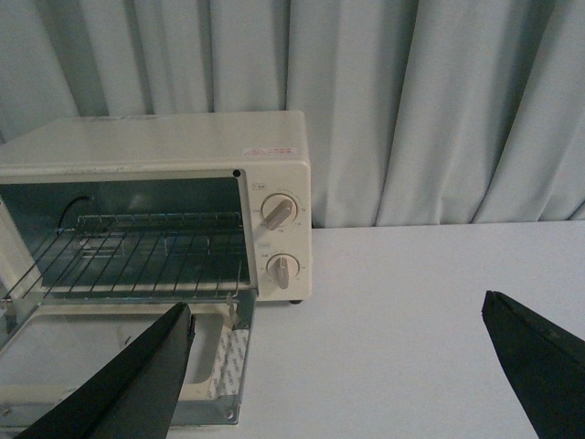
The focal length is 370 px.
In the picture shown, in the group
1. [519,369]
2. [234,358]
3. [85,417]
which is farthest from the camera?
[234,358]

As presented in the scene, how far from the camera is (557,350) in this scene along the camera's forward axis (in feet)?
0.24

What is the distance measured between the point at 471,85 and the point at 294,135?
26.7cm

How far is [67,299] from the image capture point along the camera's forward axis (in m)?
0.43

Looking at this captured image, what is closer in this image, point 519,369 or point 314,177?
point 519,369

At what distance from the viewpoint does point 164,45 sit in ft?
1.53

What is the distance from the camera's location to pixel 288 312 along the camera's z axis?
1.508 ft

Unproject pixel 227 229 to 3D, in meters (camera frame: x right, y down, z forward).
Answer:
(-0.095, 0.007, 0.529)

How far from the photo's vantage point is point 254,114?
493mm

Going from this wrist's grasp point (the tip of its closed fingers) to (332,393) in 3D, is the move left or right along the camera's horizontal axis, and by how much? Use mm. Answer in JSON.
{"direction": "right", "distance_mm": 32}

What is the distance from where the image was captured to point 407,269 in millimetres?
532

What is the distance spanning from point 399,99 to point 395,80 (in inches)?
1.05

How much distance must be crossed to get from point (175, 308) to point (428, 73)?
48.6 cm

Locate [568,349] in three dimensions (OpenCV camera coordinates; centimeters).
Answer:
(5.6, 2.6, 7.3)

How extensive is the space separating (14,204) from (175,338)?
390mm

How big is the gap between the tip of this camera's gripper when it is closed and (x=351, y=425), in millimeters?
292

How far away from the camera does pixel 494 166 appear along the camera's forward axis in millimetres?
566

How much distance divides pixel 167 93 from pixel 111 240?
220 mm

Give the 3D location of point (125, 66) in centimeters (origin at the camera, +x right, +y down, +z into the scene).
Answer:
(-22.2, -21.0, 48.0)

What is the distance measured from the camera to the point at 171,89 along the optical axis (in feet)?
1.62

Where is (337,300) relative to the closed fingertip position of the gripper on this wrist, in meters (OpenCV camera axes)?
(0.051, 0.078, 0.377)

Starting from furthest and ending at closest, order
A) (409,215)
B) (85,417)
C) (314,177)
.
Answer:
(409,215) > (314,177) > (85,417)

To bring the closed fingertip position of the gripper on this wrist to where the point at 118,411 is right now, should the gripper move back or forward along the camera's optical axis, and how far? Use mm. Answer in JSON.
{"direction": "back", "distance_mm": 34}

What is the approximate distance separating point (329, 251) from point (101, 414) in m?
0.52

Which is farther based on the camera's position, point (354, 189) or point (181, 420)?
point (354, 189)

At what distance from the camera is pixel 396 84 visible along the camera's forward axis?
0.50 meters

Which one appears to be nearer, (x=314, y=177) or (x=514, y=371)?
(x=514, y=371)
